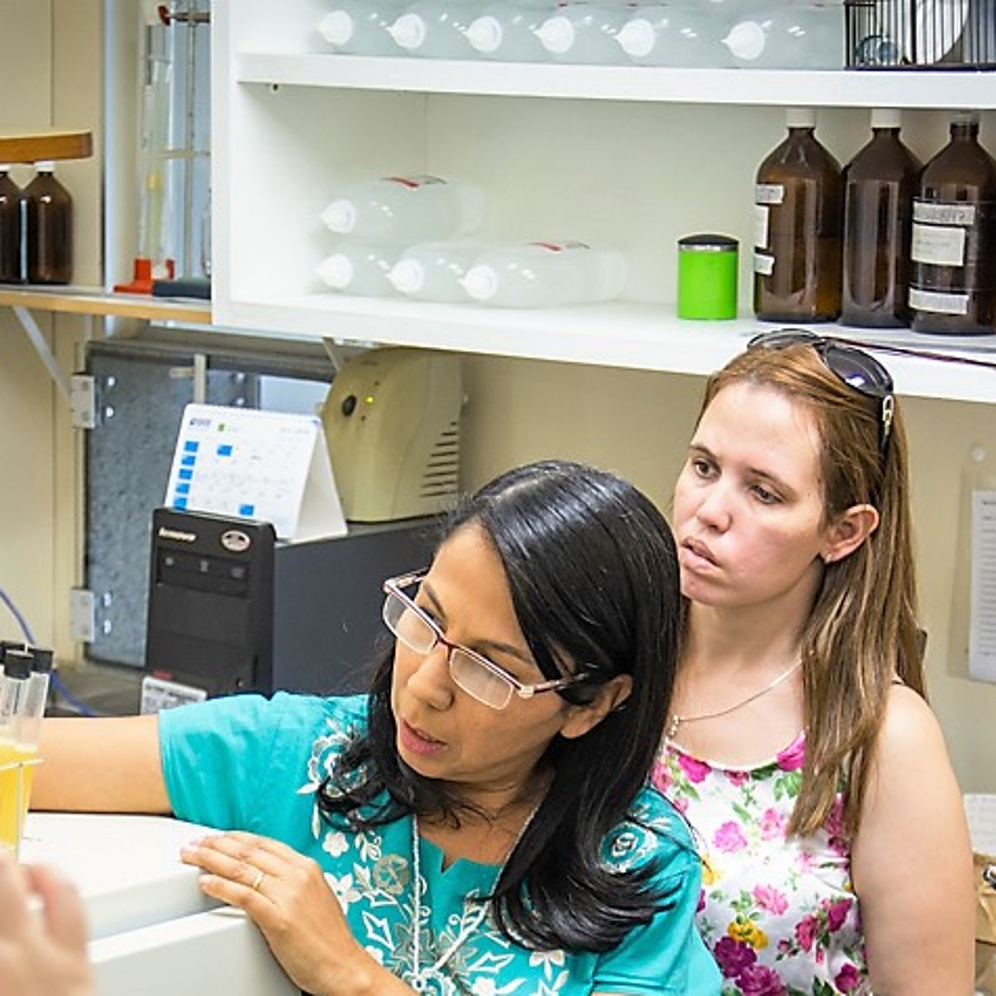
Quick one: depth of the computer tower, in cm?
365
depth from camera for the spot at (555, 120)
Use cm.
386
Estimate depth: the spot at (932, 829). Use cm.
303
From the camera's point of view, which is nearer: the spot at (444, 994) or the spot at (892, 183)?
spot at (444, 994)
